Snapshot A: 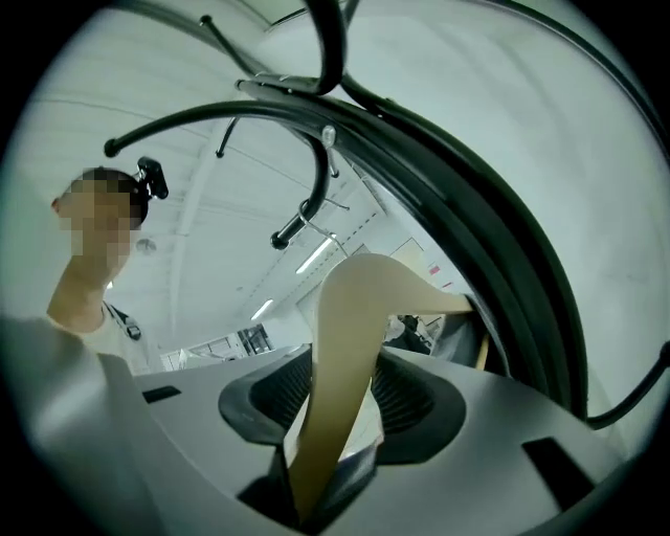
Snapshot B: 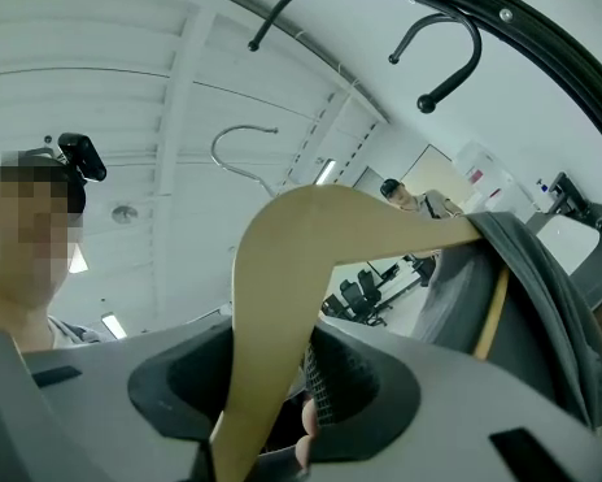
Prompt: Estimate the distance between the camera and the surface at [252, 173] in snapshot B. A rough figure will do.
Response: 7 feet.

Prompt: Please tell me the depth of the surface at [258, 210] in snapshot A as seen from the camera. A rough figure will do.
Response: 6 feet.

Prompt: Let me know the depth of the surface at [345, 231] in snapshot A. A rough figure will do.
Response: 12 feet.

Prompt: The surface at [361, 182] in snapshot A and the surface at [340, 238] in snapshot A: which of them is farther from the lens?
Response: The surface at [340, 238] in snapshot A.

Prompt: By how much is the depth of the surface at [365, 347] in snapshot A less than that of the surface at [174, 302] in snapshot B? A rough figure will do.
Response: 11 feet.

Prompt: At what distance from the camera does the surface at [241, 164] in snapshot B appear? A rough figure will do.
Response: 7 feet.

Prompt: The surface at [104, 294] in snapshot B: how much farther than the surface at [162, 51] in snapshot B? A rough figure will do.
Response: 4 feet.

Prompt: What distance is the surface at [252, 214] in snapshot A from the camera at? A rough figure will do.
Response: 6 feet.

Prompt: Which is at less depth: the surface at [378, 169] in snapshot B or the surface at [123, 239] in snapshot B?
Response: The surface at [123, 239] in snapshot B.

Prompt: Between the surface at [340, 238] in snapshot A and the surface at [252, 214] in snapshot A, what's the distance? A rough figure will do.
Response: 8 feet.

